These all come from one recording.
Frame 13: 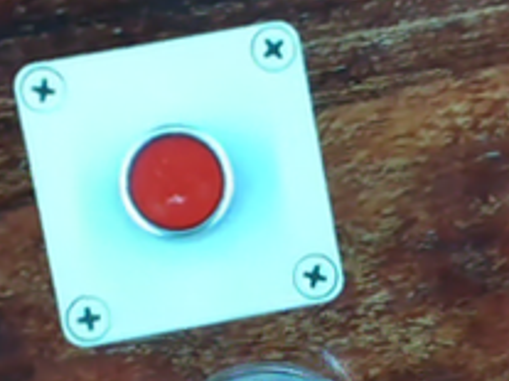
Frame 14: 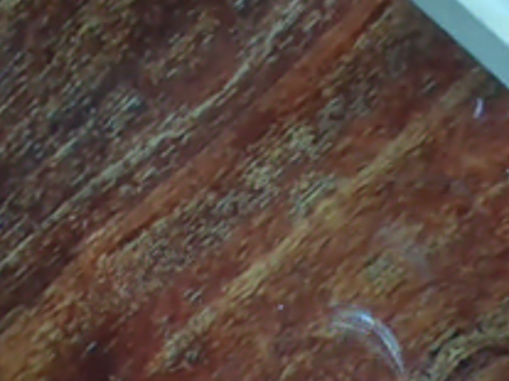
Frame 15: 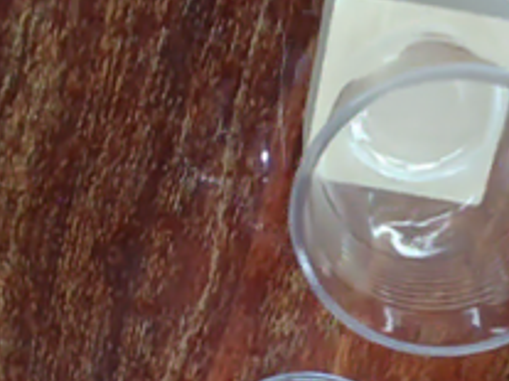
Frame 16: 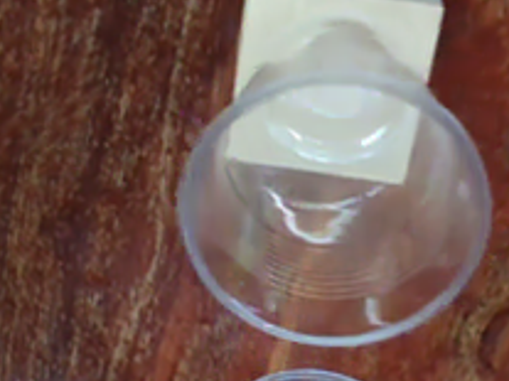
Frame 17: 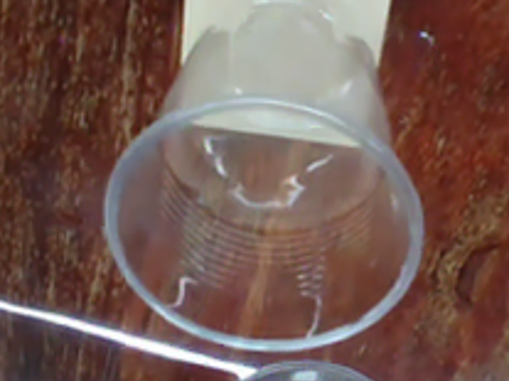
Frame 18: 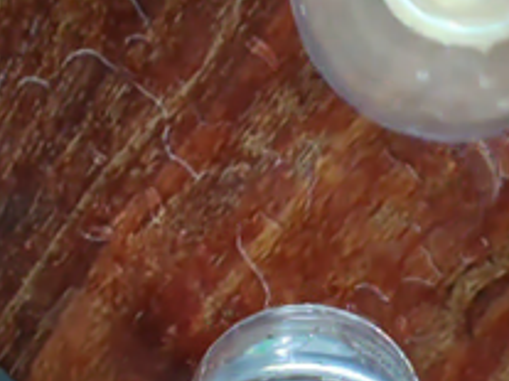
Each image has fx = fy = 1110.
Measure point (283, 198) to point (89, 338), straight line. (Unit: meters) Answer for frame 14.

0.095 m

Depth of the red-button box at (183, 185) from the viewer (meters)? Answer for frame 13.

0.276 m

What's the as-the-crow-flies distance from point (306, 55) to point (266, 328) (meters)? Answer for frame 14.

0.106 m

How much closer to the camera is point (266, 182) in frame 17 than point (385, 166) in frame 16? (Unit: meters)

0.054 m

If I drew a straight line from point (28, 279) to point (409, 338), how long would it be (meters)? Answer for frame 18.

0.168 m

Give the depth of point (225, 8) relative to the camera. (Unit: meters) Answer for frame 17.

0.331 m

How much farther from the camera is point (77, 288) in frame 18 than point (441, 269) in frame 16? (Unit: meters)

0.198 m

